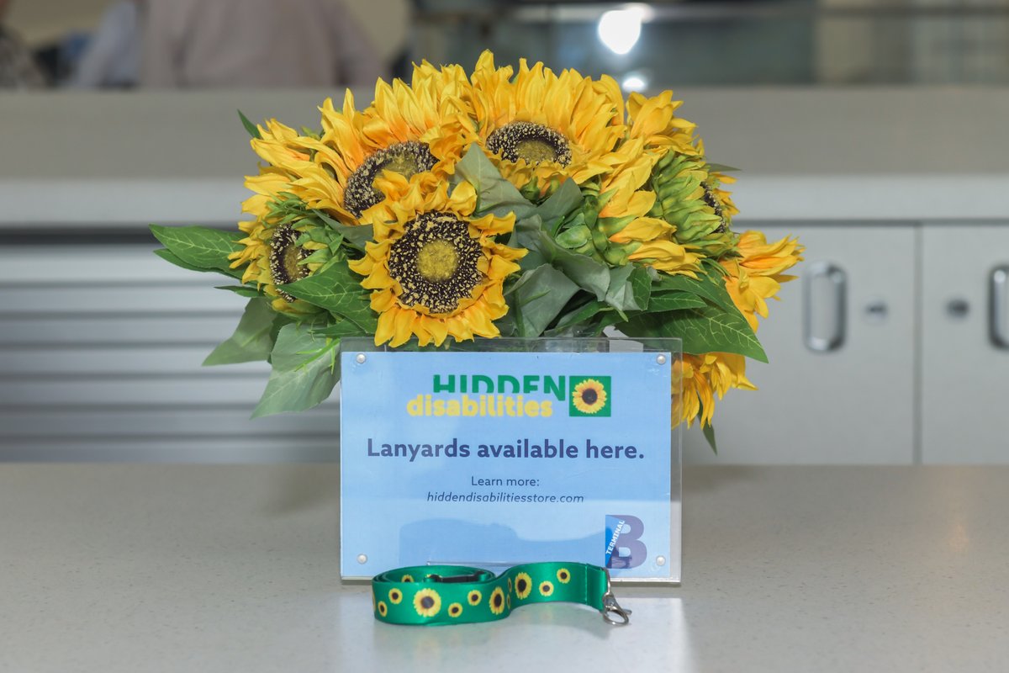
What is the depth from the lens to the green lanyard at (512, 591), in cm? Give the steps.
Edges: (372, 594), (612, 593)
Real size across the line of sight ≈ 11.6 cm
Size in pixels = sqrt((612 - 372)^2 + (594 - 593)^2) = 240 px
Focal length ≈ 2190 px
Depth = focal length * real size / size in pixels = 2190 * 11.6 / 240 = 105.8 cm
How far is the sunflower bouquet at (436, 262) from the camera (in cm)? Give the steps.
Edges: (154, 229), (792, 266)
Real size across the line of sight ≈ 31.1 cm
Size in pixels = sqrt((792 - 154)^2 + (266 - 229)^2) = 639 px
Depth = focal length * real size / size in pixels = 2190 * 31.1 / 639 = 106.6 cm
